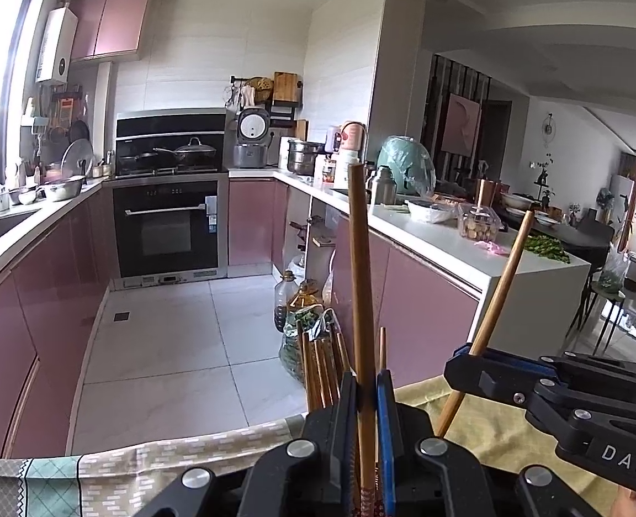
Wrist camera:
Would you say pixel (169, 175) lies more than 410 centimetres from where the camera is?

no

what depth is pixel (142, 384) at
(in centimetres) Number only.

136.2

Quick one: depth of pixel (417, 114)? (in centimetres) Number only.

314.7

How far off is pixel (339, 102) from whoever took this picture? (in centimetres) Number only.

208.0

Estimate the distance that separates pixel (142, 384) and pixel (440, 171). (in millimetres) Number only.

3430

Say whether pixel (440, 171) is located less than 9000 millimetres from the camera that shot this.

yes

